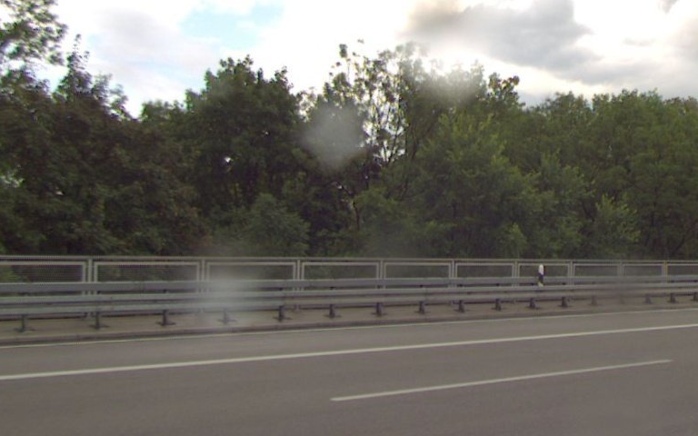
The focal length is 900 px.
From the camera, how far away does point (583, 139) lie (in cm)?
4510

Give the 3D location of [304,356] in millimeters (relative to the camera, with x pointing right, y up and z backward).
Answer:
(-611, -1934, -13139)

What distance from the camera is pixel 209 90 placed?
47069 millimetres

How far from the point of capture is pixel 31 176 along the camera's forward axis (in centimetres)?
2925

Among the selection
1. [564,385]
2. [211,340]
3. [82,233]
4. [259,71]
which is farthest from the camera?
[259,71]

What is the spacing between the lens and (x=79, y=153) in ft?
91.6

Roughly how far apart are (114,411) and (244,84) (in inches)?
1580

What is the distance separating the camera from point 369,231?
3255cm

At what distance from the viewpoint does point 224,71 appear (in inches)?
2008

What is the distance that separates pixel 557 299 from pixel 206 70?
3208 centimetres

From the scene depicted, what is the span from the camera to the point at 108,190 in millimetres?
25417

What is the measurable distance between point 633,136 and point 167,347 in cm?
3838

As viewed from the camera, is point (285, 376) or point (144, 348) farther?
point (144, 348)

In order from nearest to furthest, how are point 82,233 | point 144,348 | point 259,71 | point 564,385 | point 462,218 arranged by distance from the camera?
point 564,385, point 144,348, point 82,233, point 462,218, point 259,71

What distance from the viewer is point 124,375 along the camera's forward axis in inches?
450

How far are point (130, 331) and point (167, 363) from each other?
482 cm

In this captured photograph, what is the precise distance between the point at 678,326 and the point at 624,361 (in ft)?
23.5

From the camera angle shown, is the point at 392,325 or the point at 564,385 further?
the point at 392,325

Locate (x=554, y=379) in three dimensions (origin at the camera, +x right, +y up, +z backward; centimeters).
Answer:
(251, -188, -1072)

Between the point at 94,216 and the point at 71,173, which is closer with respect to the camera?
the point at 94,216

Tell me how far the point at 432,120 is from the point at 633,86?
1741 centimetres

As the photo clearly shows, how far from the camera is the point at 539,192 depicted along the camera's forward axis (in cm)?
3489

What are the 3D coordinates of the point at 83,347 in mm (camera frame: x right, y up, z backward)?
(-4145, -1972, -14620)
